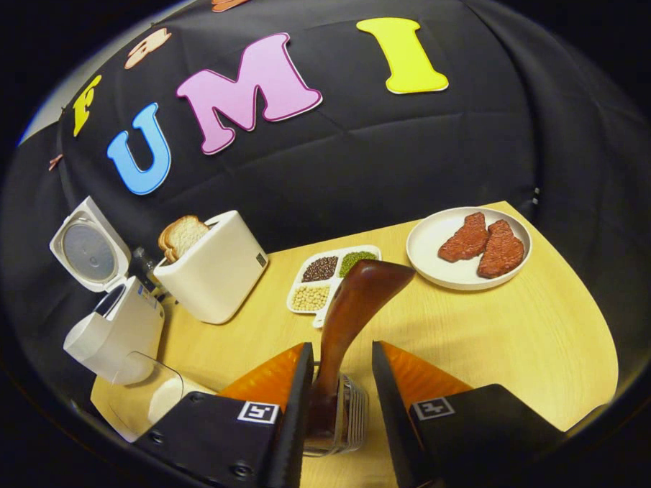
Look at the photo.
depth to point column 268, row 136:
49 cm
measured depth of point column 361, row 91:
40 cm
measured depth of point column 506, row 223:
27 cm
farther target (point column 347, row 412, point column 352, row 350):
point column 352, row 350
